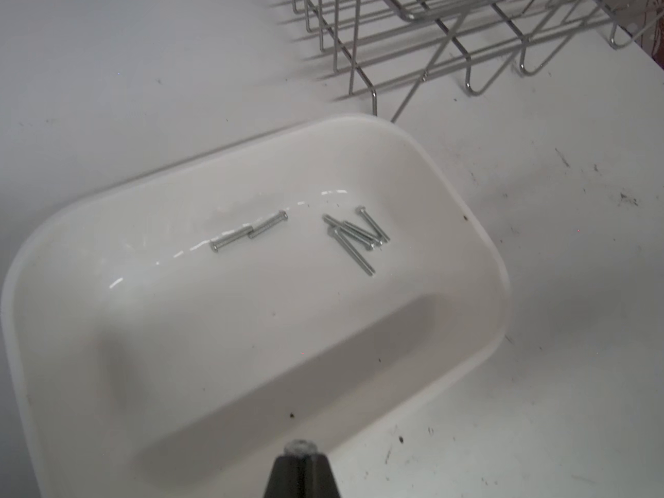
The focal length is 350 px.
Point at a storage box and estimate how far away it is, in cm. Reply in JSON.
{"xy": [241, 344], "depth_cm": 22.7}
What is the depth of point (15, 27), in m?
0.309
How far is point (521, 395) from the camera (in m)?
0.240
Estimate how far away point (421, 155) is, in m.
0.222
